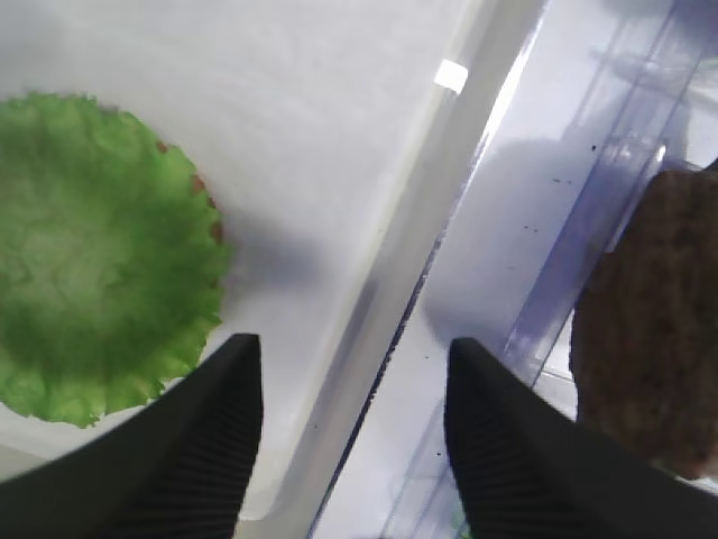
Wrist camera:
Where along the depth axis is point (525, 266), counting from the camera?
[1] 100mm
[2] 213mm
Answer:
2
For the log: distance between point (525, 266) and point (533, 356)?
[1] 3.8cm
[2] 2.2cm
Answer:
1
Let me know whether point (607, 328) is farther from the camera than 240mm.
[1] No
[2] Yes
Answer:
1
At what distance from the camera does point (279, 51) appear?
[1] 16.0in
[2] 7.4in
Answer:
2
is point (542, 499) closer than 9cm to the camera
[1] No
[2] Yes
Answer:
2
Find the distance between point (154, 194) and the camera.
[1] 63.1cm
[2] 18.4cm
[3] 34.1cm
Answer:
2
